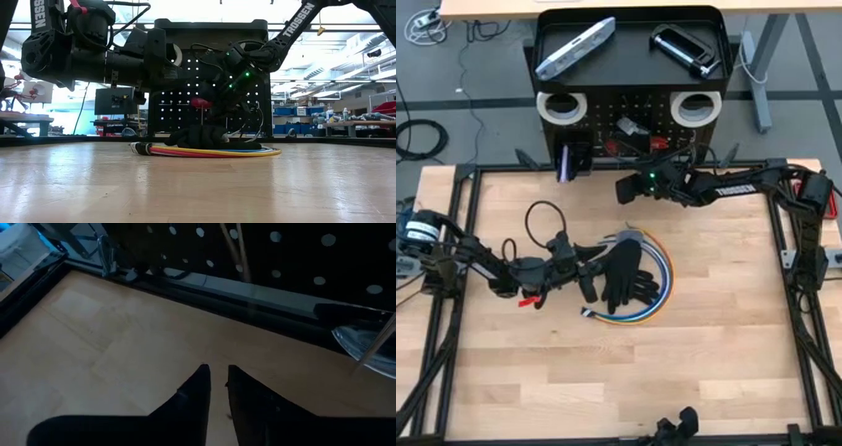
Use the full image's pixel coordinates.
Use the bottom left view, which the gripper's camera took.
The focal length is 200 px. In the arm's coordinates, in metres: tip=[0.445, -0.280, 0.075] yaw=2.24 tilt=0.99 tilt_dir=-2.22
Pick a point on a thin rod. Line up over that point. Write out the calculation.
Thin rod: pixel (242, 251)
Where the gripper would land: (246, 406)
Offset right in the image ≈ 0.023 m
Offset up in the image ≈ 0.100 m
Image right, in the arm's axes = (cos(yaw), sin(yaw)) = (cos(2.24), sin(2.24)) = (-0.620, 0.784)
Image up, in the arm's axes = (-sin(yaw), cos(yaw)) = (-0.784, -0.620)
Move = offset right * image right + offset up * image up = 0.023 * (-0.620, 0.784) + 0.100 * (-0.784, -0.620) = (-0.093, -0.044) m
New position = tip + move = (0.445, -0.280) + (-0.093, -0.044) = (0.352, -0.324) m
Length of the move = sqrt((-0.093)^2 + (-0.044)^2) = 0.103 m
Lined up before the move (within 0.02 m)? 0.103 >= 0.02, so no
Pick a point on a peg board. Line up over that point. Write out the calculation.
Peg board: pixel (278, 248)
Where the gripper would land: (246, 406)
Offset right in the image ≈ 0.047 m
Offset up in the image ≈ 0.084 m
Image right, in the arm's axes = (cos(yaw), sin(yaw)) = (cos(2.24), sin(2.24)) = (-0.620, 0.784)
Image up, in the arm's axes = (-sin(yaw), cos(yaw)) = (-0.784, -0.620)
Move = offset right * image right + offset up * image up = 0.047 * (-0.620, 0.784) + 0.084 * (-0.784, -0.620) = (-0.095, -0.015) m
New position = tip + move = (0.445, -0.280) + (-0.095, -0.015) = (0.350, -0.295) m
Length of the move = sqrt((-0.095)^2 + (-0.015)^2) = 0.096 m
Lined up before the move (within 0.02 m)? 0.096 >= 0.02, so no
